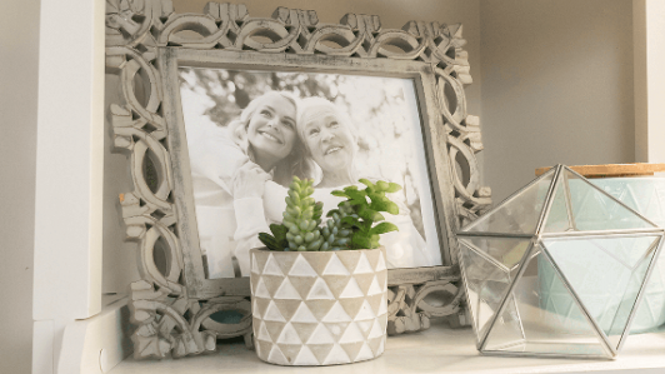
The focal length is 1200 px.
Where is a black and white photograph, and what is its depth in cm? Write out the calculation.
Location: (301, 145)
Opposite edges: (188, 145), (426, 168)
Size in pixels = sqrt((426 - 188)^2 + (168 - 145)^2) = 239 px
True size ≈ 21.0 cm
Distance = focal length * true size / size in pixels = 1200 * 21.0 / 239 = 105.4 cm
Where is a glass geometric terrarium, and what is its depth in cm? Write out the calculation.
Location: (556, 268)
Opposite edges: (473, 317), (649, 219)
Size in pixels = sqrt((649 - 473)^2 + (317 - 219)^2) = 201 px
True size ≈ 15.7 cm
Distance = focal length * true size / size in pixels = 1200 * 15.7 / 201 = 93.7 cm
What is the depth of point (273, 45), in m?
1.052
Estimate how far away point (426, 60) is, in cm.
110.9
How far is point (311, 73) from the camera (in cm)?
106.7
